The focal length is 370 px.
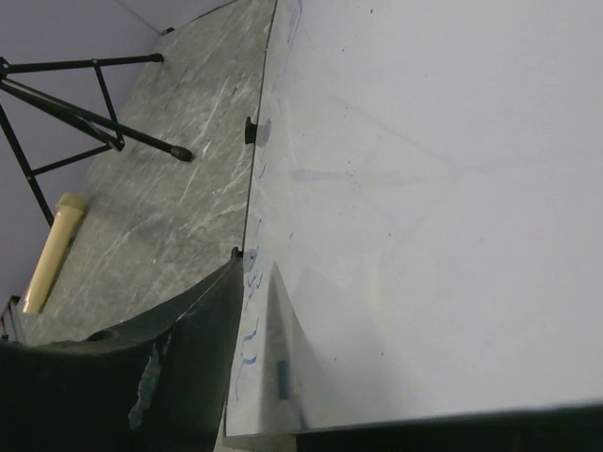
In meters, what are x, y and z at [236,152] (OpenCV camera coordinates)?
(-0.086, -0.085, 0.440)

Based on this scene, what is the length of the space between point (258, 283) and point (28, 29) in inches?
35.60

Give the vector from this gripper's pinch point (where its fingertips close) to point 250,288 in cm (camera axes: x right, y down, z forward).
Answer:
(-2.8, 1.8, 6.1)

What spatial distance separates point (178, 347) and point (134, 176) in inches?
24.67

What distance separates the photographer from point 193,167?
1.636 ft

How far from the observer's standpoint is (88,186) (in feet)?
2.60

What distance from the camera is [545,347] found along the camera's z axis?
3.4cm

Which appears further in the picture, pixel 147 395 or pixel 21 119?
pixel 21 119

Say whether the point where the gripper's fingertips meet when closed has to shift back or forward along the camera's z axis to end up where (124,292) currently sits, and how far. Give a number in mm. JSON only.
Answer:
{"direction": "forward", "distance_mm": 337}

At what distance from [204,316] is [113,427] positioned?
37 mm

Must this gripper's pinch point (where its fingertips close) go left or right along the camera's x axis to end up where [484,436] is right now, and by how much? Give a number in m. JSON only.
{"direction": "right", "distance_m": 0.025}

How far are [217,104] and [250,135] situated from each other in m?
0.18

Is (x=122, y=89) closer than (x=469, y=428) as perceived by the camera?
No

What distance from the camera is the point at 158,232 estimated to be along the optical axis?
1.608 feet

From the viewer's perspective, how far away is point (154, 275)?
0.45 metres

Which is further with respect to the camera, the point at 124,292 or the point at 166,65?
the point at 166,65

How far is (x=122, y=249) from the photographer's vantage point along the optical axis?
0.55 metres

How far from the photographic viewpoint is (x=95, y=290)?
55.2cm

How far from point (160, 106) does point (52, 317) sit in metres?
0.42

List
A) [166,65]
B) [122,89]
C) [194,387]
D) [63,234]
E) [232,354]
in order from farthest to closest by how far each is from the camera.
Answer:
[122,89]
[166,65]
[63,234]
[232,354]
[194,387]

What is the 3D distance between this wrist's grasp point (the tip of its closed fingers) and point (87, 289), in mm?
553

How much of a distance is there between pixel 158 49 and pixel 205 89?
391 mm

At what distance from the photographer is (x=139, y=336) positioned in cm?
7.3

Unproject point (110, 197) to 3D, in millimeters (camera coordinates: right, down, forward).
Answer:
(-361, -49, 672)

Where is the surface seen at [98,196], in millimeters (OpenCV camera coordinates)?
(-410, -54, 718)

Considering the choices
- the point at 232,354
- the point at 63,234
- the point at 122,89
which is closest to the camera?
the point at 232,354

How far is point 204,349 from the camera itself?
0.309ft
